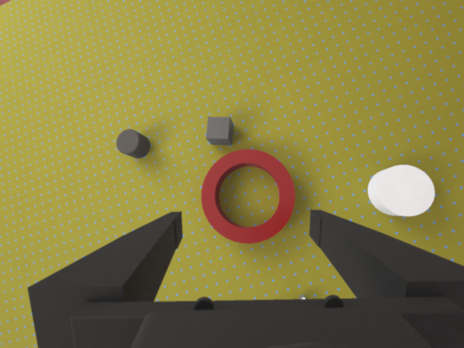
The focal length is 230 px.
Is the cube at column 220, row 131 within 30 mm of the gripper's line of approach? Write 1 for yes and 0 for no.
0
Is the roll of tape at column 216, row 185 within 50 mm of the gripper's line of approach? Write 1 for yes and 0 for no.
1
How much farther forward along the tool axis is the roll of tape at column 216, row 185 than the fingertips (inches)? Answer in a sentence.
The approach-axis offset between the TCP and the roll of tape at column 216, row 185 is 5.2 in.
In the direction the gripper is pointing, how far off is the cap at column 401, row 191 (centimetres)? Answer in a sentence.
The gripper's remaining advance to be level with the cap at column 401, row 191 is 9.4 cm.
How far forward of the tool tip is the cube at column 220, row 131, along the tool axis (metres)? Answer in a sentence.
In the pointing direction, the distance still to close between the jaws and the cube at column 220, row 131 is 0.149 m.
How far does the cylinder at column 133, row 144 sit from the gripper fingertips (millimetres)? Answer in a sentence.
The separation between the fingertips and the cylinder at column 133, row 144 measures 218 mm.
